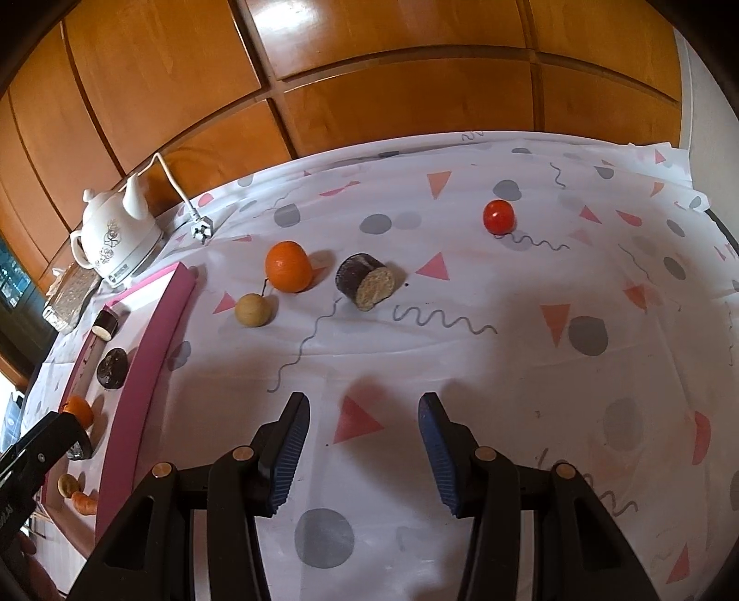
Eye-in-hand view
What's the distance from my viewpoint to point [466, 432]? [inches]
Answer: 3in
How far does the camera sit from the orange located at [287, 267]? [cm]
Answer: 20cm
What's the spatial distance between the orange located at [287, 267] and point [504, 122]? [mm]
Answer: 386mm
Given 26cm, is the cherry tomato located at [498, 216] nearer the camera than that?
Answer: yes
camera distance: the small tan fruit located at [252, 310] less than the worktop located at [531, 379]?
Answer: no
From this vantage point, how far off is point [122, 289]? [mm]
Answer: 376mm
